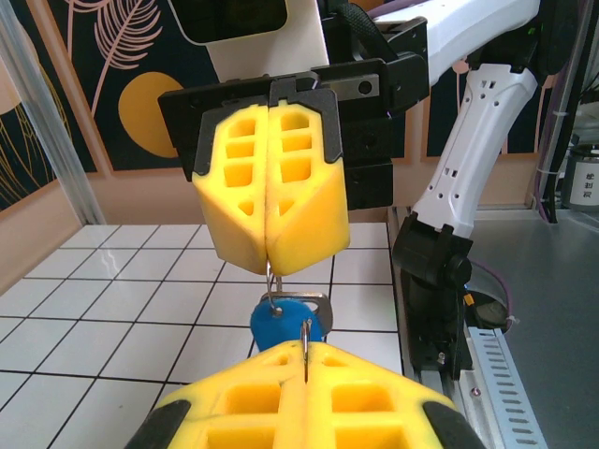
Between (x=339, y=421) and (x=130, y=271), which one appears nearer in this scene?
(x=339, y=421)

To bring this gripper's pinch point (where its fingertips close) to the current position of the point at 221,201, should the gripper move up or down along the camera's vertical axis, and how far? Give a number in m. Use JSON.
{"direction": "up", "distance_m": 0.042}

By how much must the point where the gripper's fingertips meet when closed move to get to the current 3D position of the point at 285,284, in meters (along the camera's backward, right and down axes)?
(-0.523, -0.021, 0.063)

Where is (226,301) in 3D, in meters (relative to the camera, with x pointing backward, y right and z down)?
(-0.595, -0.115, 0.121)

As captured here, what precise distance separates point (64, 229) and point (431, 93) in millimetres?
858

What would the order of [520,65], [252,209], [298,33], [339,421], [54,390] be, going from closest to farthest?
[339,421]
[252,209]
[298,33]
[520,65]
[54,390]

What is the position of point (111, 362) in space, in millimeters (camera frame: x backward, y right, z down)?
(-511, -259, 189)

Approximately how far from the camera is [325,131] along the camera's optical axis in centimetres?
12.7

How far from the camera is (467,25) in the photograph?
1.025 ft

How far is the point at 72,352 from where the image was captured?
535 mm

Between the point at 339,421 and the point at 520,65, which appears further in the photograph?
the point at 520,65

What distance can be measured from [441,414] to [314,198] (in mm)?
67

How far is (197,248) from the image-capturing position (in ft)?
2.42

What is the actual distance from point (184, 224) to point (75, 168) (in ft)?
0.98

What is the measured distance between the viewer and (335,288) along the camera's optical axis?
59.8 cm

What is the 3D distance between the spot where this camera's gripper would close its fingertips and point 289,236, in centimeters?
3.5

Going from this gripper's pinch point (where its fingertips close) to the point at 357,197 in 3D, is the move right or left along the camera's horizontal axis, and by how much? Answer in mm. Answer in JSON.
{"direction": "right", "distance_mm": 29}

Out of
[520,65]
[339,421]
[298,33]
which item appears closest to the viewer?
[339,421]

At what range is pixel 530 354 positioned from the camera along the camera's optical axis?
0.46m

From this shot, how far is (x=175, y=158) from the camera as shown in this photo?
826mm

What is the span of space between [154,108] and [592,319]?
2.747ft

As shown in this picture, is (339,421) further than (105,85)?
No

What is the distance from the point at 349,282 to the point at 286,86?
489 mm

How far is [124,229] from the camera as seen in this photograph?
0.84 meters

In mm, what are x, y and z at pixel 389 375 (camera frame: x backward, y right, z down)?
(-73, 18, 29)

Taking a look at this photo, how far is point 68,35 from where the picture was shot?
71.6cm

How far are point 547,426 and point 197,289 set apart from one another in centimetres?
50.7
